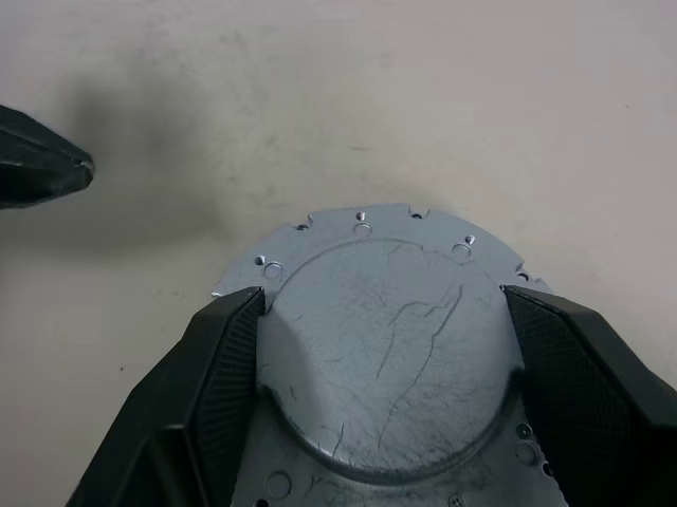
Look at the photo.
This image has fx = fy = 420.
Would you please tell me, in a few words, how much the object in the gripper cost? Sorry, the photo can't show that.
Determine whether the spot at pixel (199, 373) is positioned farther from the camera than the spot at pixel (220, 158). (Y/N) N
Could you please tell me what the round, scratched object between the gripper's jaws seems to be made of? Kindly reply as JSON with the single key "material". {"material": "metal"}
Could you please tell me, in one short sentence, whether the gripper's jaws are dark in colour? Yes, the gripper's jaws are dark.
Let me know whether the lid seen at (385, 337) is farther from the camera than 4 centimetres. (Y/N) Y
